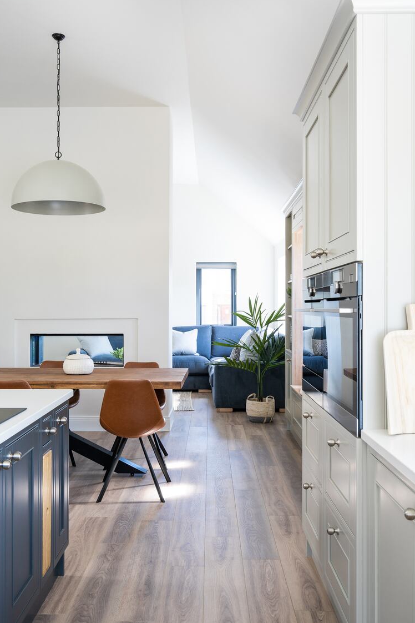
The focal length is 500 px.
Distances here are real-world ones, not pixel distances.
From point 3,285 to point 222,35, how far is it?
3025 mm

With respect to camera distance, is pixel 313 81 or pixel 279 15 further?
pixel 279 15

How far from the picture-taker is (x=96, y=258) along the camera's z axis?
15.8ft

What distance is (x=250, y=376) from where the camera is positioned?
5597 millimetres

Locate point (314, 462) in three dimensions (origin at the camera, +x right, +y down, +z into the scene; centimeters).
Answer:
(48, 67, 224)

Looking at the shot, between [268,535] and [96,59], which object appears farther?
[96,59]

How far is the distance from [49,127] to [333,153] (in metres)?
3.77

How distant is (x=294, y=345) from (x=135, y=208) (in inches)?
78.7

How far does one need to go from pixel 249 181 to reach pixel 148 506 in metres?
4.06

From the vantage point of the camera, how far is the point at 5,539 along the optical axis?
4.99 ft

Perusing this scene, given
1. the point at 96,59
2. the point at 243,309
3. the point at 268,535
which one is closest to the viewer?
the point at 268,535

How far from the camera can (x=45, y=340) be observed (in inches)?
193

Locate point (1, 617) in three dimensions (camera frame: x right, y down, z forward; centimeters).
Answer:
(-61, 91, 150)

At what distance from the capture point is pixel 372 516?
1501 mm

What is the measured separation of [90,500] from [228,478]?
943 millimetres

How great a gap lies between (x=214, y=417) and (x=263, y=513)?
2522 millimetres

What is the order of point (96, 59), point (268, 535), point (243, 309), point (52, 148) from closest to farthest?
1. point (268, 535)
2. point (96, 59)
3. point (52, 148)
4. point (243, 309)

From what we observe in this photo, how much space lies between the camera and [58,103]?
151 inches

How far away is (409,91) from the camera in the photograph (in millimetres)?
1571

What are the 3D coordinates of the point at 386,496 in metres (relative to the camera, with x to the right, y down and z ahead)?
(0.50, 0.51, 1.39)

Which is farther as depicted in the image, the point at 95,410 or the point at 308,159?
the point at 95,410

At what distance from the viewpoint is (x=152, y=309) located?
4844 mm

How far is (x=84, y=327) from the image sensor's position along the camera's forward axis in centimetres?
487
